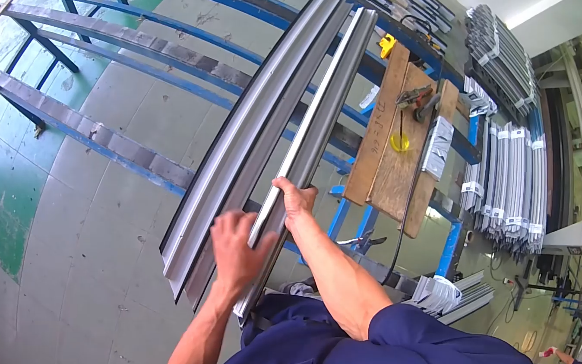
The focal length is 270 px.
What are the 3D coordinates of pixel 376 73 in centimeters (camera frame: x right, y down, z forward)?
(29.6, -37.8, 83.2)

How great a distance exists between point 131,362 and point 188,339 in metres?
1.274

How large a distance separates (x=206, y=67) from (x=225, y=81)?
7.2 centimetres

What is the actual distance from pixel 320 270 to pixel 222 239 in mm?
191

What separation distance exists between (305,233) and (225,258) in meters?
0.159

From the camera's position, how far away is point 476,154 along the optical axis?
0.858 metres

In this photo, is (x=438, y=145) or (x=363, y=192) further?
(x=438, y=145)

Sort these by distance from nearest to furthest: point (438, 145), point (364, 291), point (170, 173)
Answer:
1. point (364, 291)
2. point (170, 173)
3. point (438, 145)

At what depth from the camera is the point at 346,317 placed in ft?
1.241

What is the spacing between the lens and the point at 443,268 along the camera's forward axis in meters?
0.783

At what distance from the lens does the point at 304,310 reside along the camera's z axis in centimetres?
50.2

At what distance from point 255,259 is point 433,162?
23.85 inches

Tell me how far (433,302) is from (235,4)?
1.164 metres

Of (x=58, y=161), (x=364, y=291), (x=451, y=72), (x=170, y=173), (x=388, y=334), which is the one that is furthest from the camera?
(x=58, y=161)

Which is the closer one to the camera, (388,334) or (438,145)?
(388,334)

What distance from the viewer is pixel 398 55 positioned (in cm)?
79.4

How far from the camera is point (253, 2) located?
2.343ft

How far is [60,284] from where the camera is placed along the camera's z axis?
1039 mm

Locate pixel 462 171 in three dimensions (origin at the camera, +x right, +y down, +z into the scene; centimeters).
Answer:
(141.9, -11.4, 187.4)

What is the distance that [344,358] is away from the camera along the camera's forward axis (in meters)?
0.237

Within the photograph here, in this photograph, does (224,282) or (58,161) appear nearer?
(224,282)

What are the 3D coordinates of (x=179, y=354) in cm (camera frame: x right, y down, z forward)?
(-19.6, 30.0, 36.5)

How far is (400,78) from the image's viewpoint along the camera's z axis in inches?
30.60
